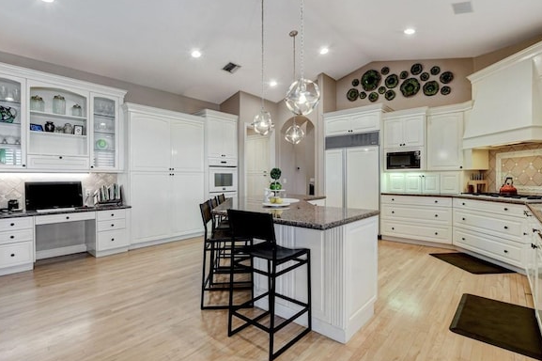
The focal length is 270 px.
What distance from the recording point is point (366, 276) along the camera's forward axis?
228 cm

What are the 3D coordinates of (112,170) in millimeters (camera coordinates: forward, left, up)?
(4526, 2591, 162)

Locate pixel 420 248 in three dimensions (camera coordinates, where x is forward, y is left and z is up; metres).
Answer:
(4.56, -2.51, -1.14)

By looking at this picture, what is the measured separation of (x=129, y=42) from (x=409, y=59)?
492 cm

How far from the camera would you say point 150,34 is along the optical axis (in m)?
3.91

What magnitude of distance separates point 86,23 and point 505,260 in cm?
609

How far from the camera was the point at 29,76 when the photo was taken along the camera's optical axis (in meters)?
3.73

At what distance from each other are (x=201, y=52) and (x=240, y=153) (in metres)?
2.26

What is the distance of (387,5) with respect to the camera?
3.55m

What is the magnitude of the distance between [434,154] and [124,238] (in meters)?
5.40

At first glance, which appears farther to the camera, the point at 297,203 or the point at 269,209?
the point at 297,203

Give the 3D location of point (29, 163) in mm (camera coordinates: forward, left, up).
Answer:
(3767, 3265, 236)

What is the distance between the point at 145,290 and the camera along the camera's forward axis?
2.98 m

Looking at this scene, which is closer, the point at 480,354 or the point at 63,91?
the point at 480,354

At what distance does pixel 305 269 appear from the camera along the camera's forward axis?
2194 millimetres

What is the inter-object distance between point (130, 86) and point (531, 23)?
6.15 m

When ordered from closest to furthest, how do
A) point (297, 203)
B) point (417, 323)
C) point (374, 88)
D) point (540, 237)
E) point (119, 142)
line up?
1. point (540, 237)
2. point (417, 323)
3. point (297, 203)
4. point (119, 142)
5. point (374, 88)

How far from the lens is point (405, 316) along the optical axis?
7.81 feet

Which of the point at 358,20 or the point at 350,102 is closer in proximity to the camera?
the point at 358,20

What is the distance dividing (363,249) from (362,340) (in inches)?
26.0

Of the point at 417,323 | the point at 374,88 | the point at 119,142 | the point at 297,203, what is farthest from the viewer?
the point at 374,88

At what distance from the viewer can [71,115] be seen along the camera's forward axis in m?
4.23

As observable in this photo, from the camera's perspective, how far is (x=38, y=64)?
4077mm
